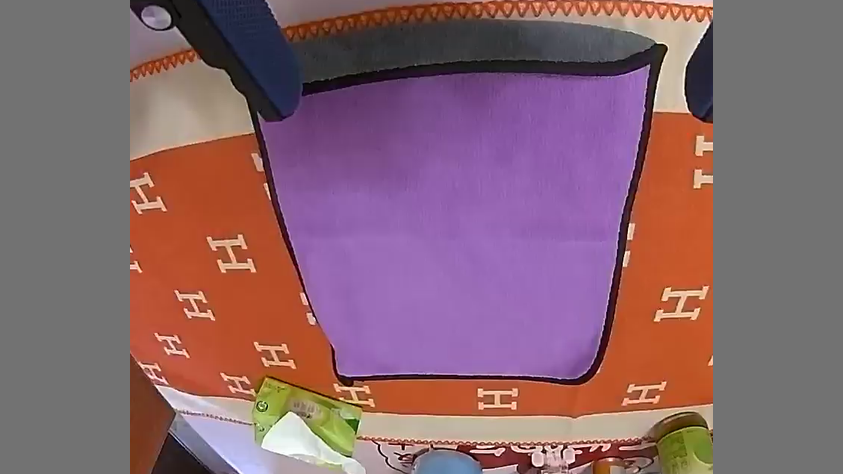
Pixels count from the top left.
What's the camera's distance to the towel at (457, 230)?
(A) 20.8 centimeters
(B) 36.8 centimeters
(B)
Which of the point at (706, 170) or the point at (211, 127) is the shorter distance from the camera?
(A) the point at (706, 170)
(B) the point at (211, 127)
(A)
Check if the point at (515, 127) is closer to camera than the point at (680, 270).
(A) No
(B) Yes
(B)
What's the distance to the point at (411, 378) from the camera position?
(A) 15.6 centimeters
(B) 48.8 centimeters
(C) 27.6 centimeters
(B)
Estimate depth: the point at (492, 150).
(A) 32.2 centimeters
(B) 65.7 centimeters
(A)
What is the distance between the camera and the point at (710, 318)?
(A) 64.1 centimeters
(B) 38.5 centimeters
(B)
